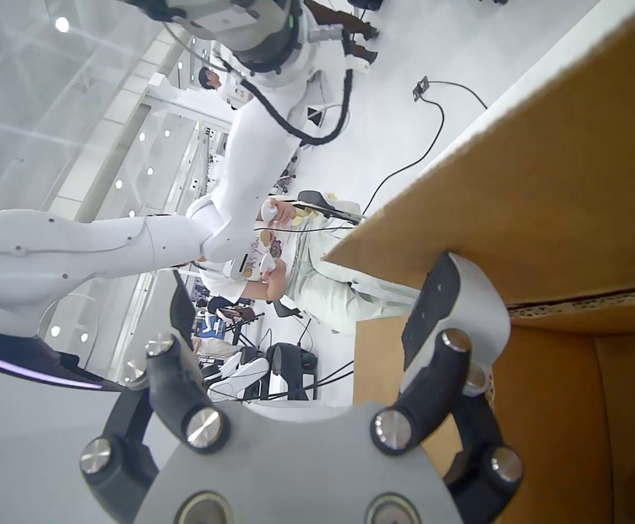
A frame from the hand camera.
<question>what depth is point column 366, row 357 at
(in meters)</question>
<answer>0.247 m.</answer>
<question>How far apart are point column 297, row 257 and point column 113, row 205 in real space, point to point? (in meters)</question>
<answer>Best guess: 4.899 m.</answer>
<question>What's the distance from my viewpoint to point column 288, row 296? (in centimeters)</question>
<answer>106.4 cm, roughly.</answer>
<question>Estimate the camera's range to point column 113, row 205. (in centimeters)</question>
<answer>It's about 419.6 cm away.</answer>
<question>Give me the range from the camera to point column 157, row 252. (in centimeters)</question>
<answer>Around 36.1 cm.</answer>
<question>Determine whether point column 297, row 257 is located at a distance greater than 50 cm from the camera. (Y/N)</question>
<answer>Y</answer>
